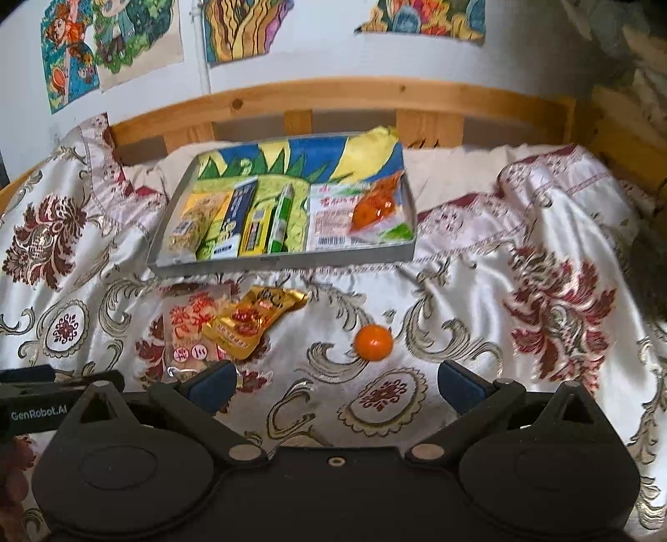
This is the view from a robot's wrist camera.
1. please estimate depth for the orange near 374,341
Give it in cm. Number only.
26.3
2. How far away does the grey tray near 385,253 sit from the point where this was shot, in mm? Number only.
341
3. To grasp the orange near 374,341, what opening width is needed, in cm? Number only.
3.4
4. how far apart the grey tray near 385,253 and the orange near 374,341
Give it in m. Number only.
0.117
